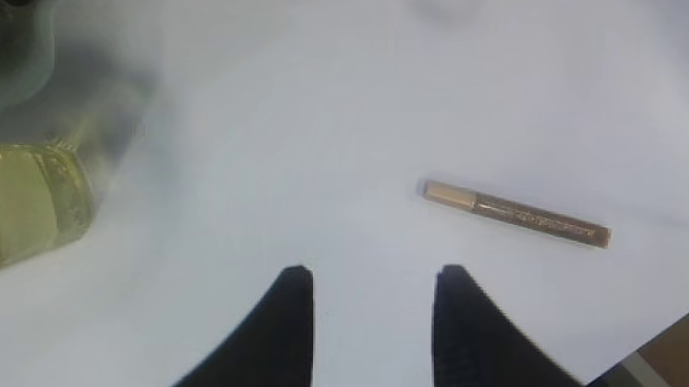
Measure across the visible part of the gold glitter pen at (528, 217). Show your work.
Actual span ~ 12.9 cm
Edge pixels: (423, 189), (610, 239)
Span in pixels = sqrt((610 - 423)**2 + (239 - 189)**2) = 194 px
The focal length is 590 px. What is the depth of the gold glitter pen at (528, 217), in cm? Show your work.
Distance from the camera = focal length * actual span / span in pixels = 590 * 12.9 / 194 = 39.2 cm
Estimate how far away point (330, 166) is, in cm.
38.0
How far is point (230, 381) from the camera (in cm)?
7.8
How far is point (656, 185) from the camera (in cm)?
41.0
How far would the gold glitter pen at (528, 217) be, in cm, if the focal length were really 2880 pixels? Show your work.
Distance from the camera = focal length * actual span / span in pixels = 2880 * 12.9 / 194 = 191.5 cm
